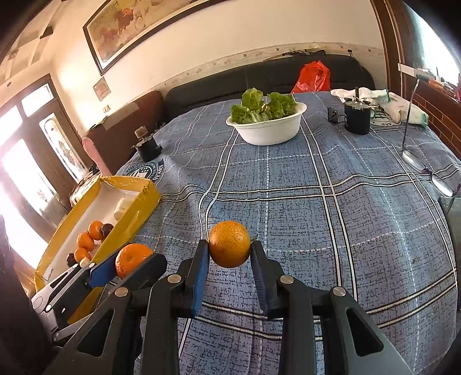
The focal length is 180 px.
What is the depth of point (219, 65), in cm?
129.6
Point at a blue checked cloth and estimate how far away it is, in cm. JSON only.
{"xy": [333, 204], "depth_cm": 18.0}
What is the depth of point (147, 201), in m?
0.27
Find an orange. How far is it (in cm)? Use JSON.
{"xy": [229, 242], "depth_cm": 11.2}
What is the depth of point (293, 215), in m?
0.19
